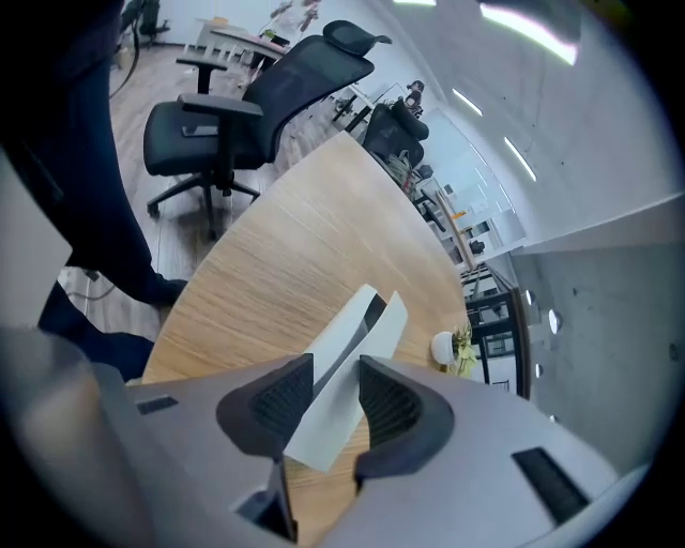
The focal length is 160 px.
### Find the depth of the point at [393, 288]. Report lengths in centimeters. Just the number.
24.8

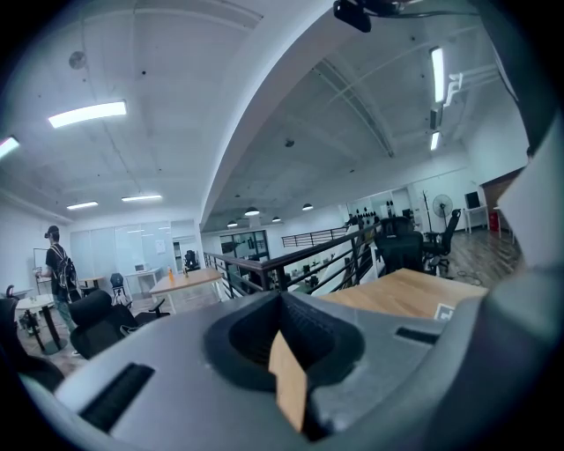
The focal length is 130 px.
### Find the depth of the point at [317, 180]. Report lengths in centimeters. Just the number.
579.4

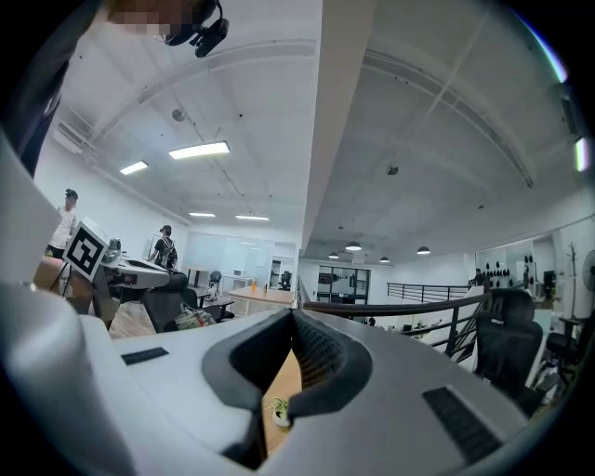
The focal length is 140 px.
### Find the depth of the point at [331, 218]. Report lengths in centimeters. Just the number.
511.0

